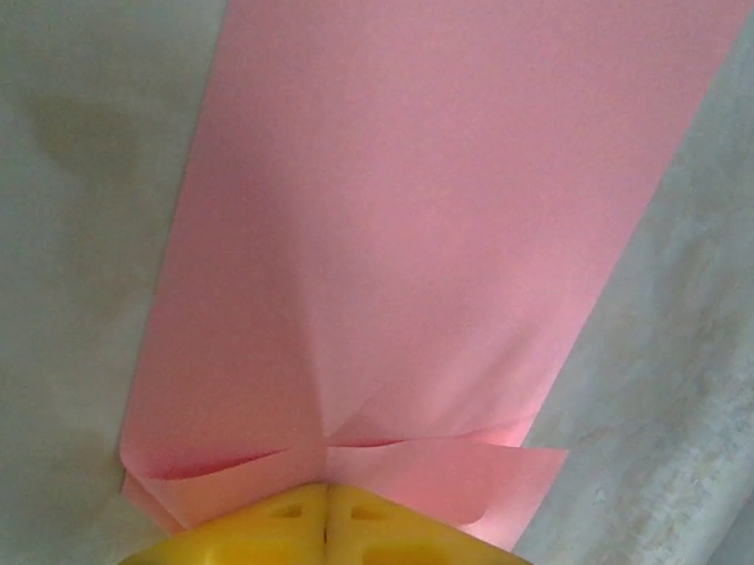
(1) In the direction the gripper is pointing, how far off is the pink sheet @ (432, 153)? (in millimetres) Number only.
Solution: 6
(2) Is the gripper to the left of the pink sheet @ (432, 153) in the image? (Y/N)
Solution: Y
